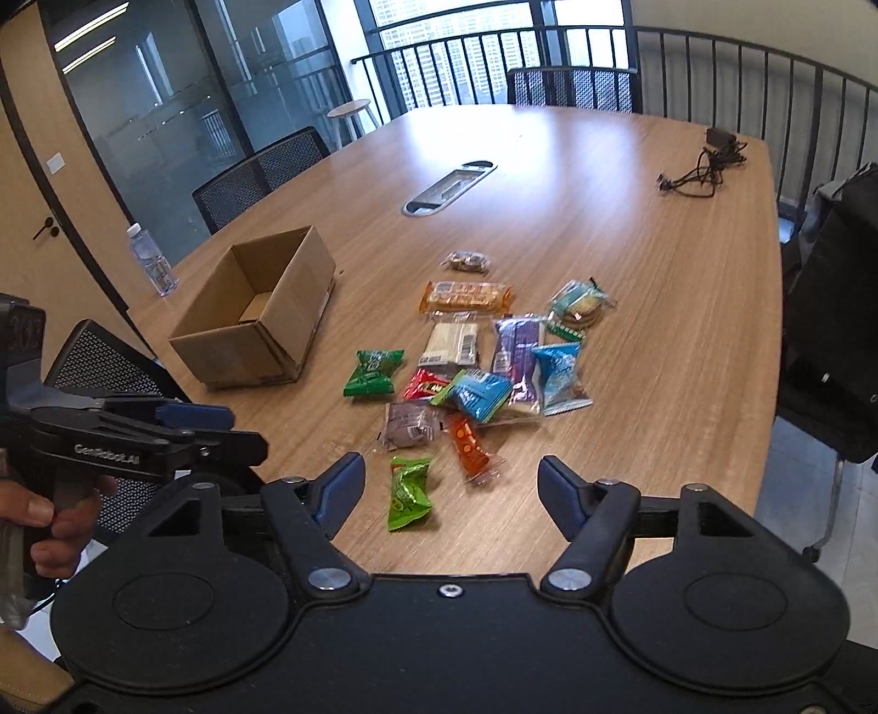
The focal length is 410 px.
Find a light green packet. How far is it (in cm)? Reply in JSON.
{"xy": [409, 492], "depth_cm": 31.3}
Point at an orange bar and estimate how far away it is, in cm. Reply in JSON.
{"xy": [470, 445], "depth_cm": 33.3}
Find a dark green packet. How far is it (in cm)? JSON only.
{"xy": [373, 371], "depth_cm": 41.2}
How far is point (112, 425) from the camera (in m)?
0.145
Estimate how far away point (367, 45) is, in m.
2.204
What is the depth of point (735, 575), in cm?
4.9
